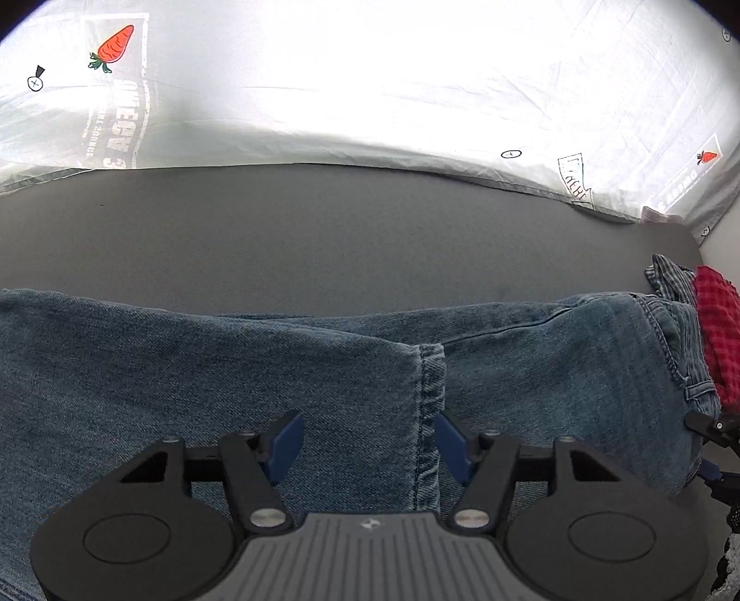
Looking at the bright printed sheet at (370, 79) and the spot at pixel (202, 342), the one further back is the bright printed sheet at (370, 79).
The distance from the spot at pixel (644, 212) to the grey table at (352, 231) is 560 mm.
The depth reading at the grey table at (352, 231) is 290 mm.
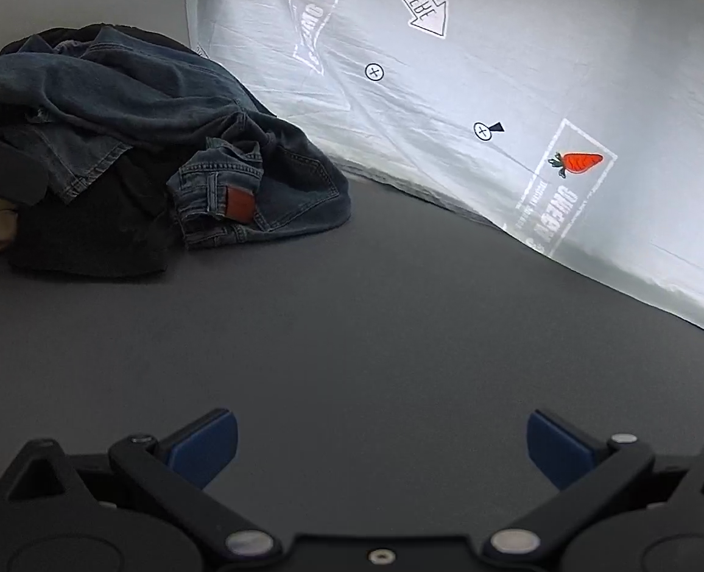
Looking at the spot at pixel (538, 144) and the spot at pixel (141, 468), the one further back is the spot at pixel (538, 144).
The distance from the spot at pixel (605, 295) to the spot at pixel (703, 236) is 163 mm.
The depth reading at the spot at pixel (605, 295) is 549 mm.
